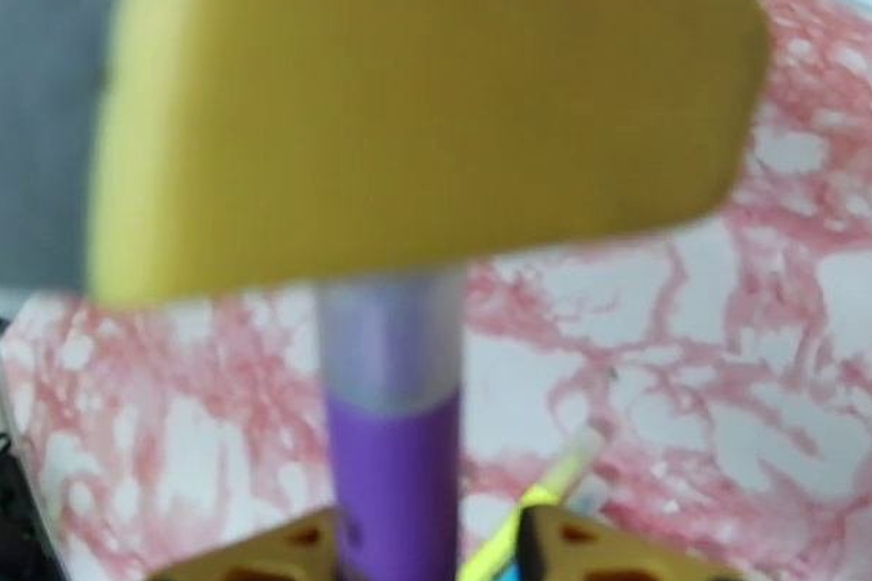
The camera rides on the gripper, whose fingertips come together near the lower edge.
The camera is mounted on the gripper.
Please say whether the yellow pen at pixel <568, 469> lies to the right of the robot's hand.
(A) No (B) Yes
B
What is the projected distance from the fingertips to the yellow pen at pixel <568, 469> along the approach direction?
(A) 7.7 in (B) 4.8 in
B
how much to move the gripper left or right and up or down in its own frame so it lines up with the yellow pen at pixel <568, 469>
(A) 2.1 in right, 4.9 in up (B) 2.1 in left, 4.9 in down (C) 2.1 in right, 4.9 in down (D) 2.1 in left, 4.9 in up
C
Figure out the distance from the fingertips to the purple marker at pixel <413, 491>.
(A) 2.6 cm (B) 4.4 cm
B
